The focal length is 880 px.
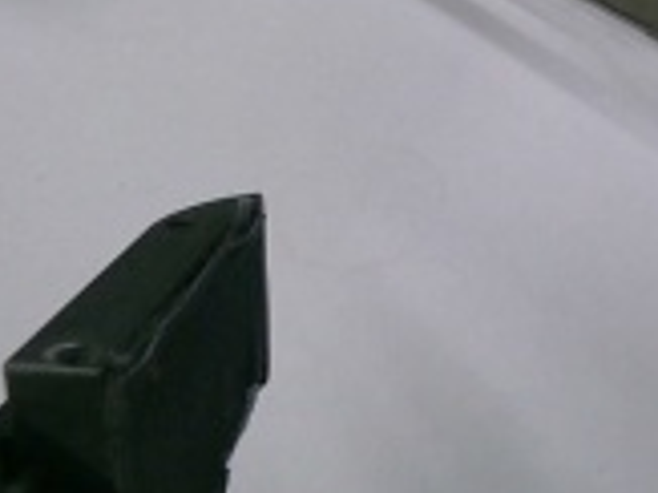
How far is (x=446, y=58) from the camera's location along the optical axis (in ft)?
0.756

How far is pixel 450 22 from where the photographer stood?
0.790ft

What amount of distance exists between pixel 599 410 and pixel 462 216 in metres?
0.056

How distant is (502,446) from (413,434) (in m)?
0.016

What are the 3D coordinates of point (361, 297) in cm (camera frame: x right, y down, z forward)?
(0.7, 1.0, 18.5)

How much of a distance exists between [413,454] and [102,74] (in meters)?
0.151

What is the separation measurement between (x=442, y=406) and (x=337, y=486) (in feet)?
0.077

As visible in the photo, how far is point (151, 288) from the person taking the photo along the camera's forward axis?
79mm

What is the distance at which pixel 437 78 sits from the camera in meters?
0.226

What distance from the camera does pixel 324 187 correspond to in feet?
0.685

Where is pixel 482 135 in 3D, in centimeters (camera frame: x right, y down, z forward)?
(3.7, -2.7, 20.9)

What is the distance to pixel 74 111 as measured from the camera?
249 millimetres

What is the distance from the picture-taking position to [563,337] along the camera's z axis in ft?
0.549

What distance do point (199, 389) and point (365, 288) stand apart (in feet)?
0.352

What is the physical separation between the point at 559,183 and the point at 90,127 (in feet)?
0.407

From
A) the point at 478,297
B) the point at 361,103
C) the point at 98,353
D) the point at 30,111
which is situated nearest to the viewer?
the point at 98,353

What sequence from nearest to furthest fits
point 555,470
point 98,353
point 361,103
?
1. point 98,353
2. point 555,470
3. point 361,103

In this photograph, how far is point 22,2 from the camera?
11.48 inches

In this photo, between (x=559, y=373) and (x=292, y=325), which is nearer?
(x=559, y=373)

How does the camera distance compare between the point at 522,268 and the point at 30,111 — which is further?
the point at 30,111

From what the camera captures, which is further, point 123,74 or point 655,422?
point 123,74

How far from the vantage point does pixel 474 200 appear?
0.196 meters

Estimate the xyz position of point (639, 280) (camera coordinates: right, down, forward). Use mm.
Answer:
(63, 7, 171)
